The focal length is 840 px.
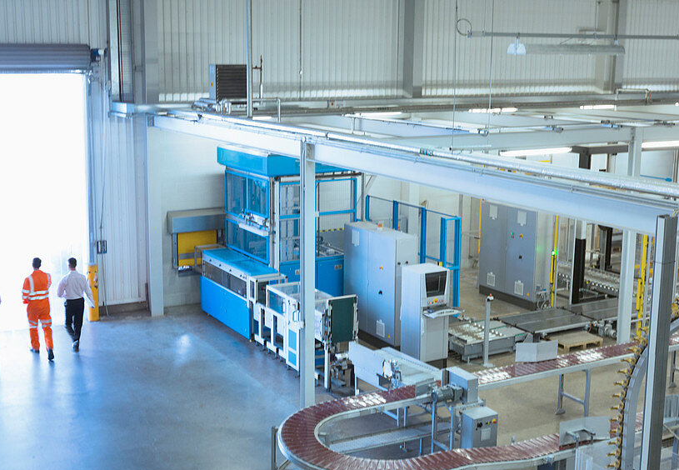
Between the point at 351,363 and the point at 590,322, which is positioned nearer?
the point at 351,363

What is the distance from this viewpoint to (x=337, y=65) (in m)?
15.9

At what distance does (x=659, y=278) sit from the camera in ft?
16.5

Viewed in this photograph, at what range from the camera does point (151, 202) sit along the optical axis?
14.0 metres

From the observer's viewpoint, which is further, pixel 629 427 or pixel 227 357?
pixel 227 357

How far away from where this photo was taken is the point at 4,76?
42.0ft

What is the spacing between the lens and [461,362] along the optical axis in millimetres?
12445

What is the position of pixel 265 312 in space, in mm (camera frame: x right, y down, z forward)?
(-1105, 1147, 12422)

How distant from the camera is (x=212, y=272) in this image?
14.1m

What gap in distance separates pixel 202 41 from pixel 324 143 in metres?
5.89

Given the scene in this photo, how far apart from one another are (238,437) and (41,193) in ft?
19.8

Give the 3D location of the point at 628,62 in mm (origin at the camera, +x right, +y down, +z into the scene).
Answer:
(6657, -3966, 19478)

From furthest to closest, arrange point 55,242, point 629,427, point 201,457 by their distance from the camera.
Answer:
1. point 55,242
2. point 201,457
3. point 629,427

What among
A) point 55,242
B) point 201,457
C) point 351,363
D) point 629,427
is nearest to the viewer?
point 629,427

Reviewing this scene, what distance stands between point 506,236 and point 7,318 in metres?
8.64

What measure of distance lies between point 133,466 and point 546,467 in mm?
4327

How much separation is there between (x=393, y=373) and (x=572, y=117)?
5712 millimetres

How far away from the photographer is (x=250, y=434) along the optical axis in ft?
32.2

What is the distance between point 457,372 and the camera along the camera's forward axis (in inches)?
357

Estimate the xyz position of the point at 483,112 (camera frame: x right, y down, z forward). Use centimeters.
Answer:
(243, -208, 1420)

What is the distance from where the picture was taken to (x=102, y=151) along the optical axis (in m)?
13.8

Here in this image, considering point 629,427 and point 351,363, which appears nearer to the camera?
point 629,427

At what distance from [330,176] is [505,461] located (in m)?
6.52
